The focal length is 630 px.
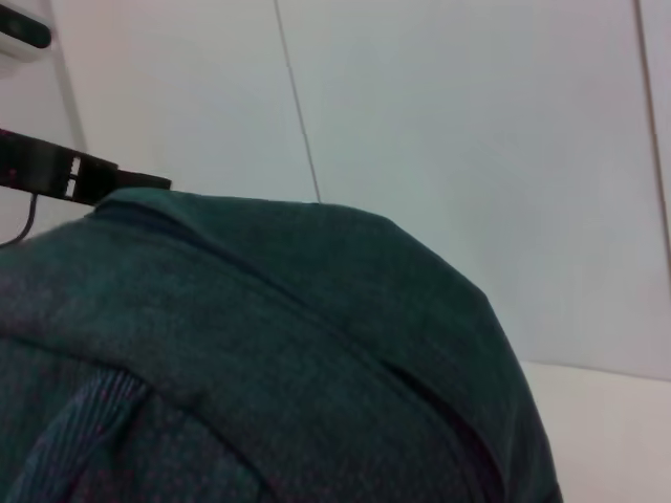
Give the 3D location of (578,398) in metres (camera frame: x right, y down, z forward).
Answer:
(0.172, 0.106, 0.467)

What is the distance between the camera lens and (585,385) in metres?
0.46

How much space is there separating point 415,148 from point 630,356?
21.6cm

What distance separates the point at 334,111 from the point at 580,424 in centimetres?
32.4

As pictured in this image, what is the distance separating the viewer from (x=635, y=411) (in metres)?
0.44

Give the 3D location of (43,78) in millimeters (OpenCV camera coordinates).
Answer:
(-558, -329, 1197)

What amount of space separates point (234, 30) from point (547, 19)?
35.9cm

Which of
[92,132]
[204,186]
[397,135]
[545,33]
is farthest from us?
[92,132]

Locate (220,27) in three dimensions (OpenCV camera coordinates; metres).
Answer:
(-0.128, -0.237, 0.671)

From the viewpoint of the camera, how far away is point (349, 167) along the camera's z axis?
1.854ft

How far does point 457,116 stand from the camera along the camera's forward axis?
1.523 feet

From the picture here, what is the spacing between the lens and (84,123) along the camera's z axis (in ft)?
3.51

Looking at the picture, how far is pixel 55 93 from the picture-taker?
120.8cm

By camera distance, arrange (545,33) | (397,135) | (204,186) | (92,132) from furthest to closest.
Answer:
(92,132)
(204,186)
(397,135)
(545,33)

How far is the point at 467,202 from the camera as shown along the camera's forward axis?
47.6cm

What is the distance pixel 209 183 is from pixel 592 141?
0.50 metres

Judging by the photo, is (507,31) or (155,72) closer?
(507,31)

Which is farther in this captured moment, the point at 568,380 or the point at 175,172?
the point at 175,172

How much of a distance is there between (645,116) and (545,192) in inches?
3.11

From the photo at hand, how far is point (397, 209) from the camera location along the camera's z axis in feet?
1.75

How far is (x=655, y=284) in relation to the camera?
39.0 centimetres

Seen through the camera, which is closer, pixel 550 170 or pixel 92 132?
pixel 550 170

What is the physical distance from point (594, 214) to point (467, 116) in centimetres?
11.5
